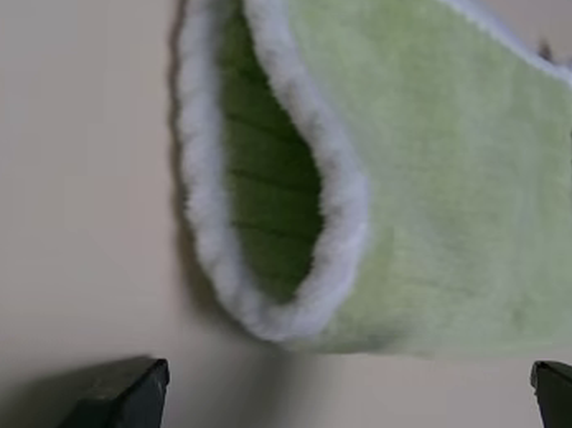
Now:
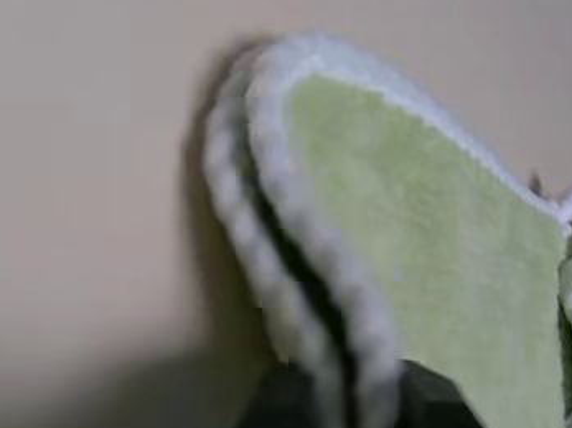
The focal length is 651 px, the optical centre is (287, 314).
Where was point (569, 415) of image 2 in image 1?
out of view
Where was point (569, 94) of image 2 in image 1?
out of view
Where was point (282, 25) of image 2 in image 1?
out of view
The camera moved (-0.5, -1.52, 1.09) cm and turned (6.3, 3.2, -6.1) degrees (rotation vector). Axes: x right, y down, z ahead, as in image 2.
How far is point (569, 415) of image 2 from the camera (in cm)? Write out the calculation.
Match in image 1: out of view, so can't triangulate
Depth by eye ≈ 29.4 cm
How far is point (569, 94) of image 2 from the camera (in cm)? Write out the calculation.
Match in image 1: out of view, so can't triangulate
Depth by eye ≈ 40.4 cm
